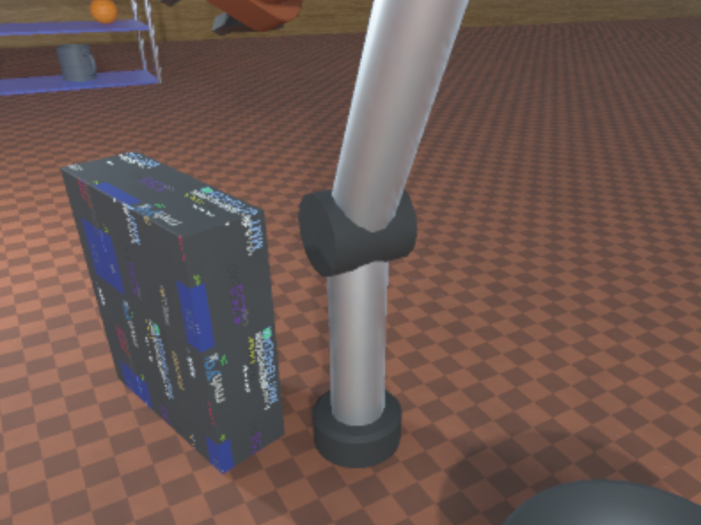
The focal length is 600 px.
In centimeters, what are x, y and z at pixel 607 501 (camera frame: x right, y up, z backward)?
(16.8, -15.6, -36.6)

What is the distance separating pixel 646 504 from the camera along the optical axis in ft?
1.181

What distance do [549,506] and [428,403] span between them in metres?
0.181

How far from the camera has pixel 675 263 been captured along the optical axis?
77.2 centimetres

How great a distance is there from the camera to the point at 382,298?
0.414m

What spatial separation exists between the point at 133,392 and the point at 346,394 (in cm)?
22.1

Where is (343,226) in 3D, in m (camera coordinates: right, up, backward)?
(-0.004, 0.022, -0.368)

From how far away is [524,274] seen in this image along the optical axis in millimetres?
747

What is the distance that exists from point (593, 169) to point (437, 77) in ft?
2.986

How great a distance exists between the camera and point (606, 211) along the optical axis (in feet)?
3.044

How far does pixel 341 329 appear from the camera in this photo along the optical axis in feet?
1.376

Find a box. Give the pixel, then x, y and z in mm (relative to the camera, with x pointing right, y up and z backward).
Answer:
(183, 300), at (-108, -25, -397)

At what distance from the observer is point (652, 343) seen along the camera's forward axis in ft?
2.001

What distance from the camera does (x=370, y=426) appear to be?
17.98 inches
